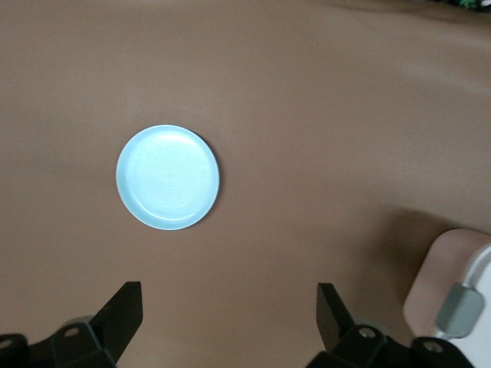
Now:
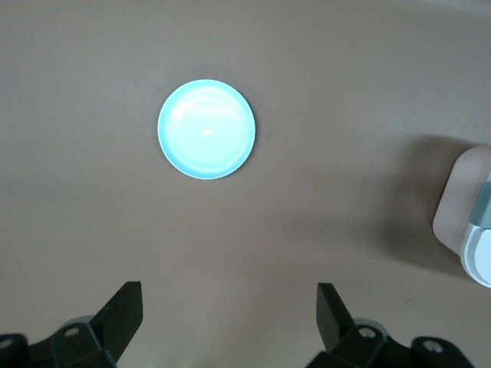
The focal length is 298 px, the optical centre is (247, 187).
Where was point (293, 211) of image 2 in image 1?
[254, 272]
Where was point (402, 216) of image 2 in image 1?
[372, 292]
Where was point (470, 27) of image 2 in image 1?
[458, 100]
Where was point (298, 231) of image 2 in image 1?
[257, 295]
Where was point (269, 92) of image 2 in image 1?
[239, 144]
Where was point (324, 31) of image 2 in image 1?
[302, 86]
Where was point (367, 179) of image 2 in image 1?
[336, 247]
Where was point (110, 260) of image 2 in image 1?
[55, 301]
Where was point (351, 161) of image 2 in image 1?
[321, 227]
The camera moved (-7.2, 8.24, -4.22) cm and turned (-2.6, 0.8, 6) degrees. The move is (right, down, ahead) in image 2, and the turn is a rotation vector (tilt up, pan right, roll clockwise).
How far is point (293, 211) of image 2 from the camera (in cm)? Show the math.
Same point in image 1: (254, 272)
Lens distortion: small
With the camera's turn undone = (254, 272) rotated by (2.6, -0.8, -6) degrees = (258, 257)
Disparity in y = 257 - 211 = 46 px
Pixels from centre = 257 - 187 = 70 px
Depth = (focal length * move down - pixels from centre * move ahead) / disparity = (298 * 8.24 - 70 * (-4.22)) / 46 = (2455.52 - (-295.4)) / 46 = 2750.92 / 46 = 59.8 cm
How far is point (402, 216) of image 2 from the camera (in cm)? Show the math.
Same point in image 1: (372, 292)
Lens distortion: small
With the camera's turn undone = (372, 292) rotated by (2.6, -0.8, -6) degrees = (375, 263)
Disparity in y = 263 - 216 = 47 px
Pixels from centre = 263 - 187 = 76 px
Depth = (focal length * move down - pixels from centre * move ahead) / disparity = (298 * 8.24 - 76 * (-4.22)) / 47 = (2455.52 - (-320.72)) / 47 = 2776.24 / 47 = 59.1 cm
